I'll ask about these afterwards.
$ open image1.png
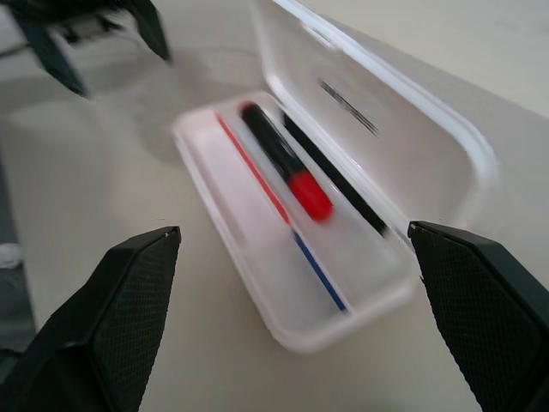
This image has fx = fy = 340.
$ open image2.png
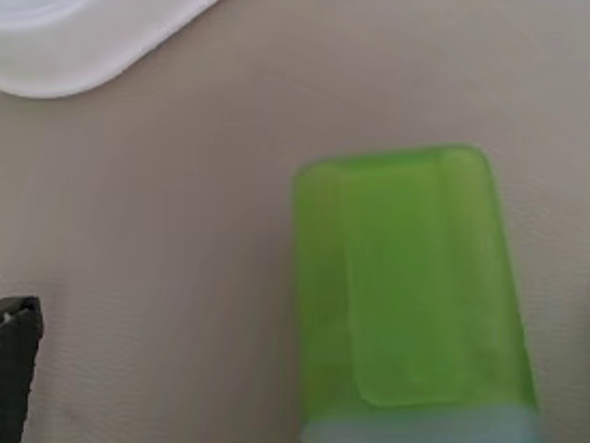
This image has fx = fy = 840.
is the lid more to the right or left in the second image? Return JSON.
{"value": "right"}

